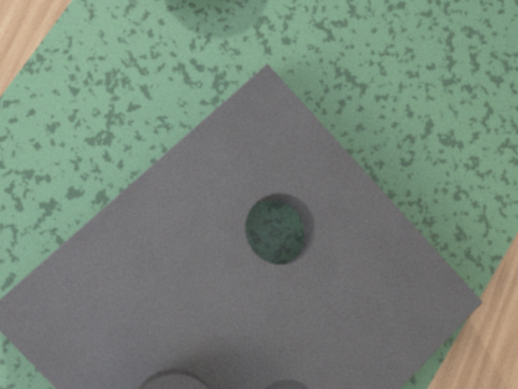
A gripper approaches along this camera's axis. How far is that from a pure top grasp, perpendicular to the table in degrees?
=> 13
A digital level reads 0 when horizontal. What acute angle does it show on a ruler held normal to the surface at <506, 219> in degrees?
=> 90
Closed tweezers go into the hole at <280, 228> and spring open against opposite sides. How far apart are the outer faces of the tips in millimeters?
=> 35
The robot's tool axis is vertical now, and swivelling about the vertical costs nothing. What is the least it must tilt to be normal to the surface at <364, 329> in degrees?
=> 0
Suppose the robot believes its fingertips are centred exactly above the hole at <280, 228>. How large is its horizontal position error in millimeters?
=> 79
